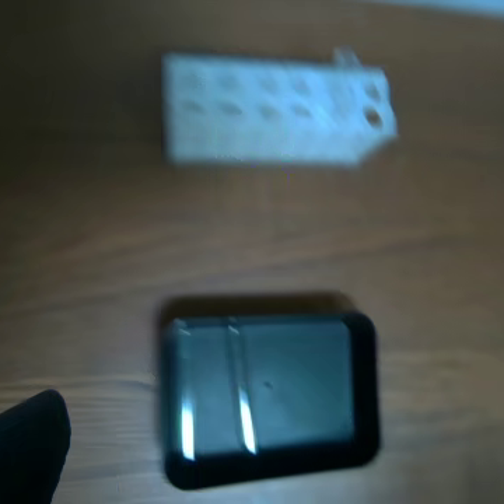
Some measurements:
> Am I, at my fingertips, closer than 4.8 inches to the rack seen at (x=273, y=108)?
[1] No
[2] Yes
[1] No
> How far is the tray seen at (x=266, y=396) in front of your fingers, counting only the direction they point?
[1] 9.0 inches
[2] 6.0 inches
[1] 9.0 inches
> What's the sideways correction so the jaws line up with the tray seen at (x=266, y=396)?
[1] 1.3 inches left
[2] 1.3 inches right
[1] 1.3 inches left
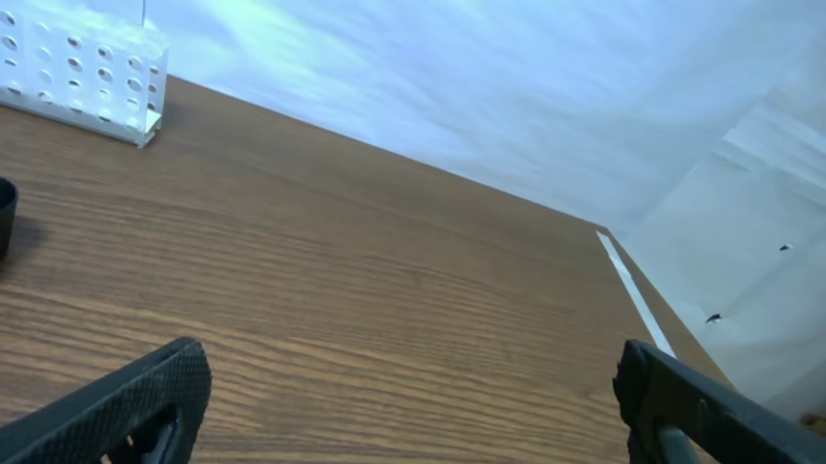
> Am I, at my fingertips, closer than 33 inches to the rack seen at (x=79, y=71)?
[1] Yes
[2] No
[1] Yes
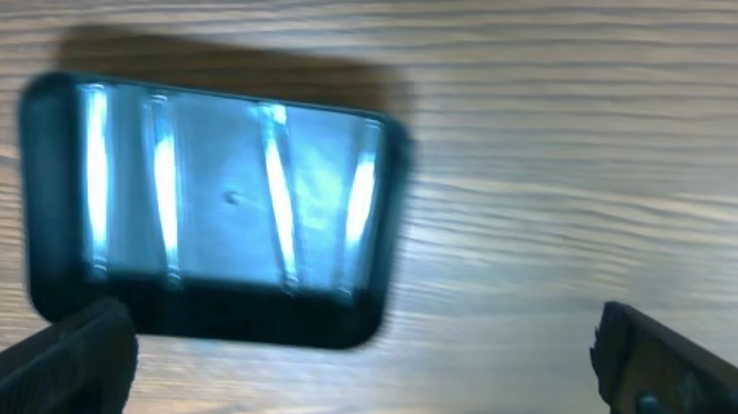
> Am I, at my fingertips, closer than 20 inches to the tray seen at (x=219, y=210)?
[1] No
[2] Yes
[2] Yes
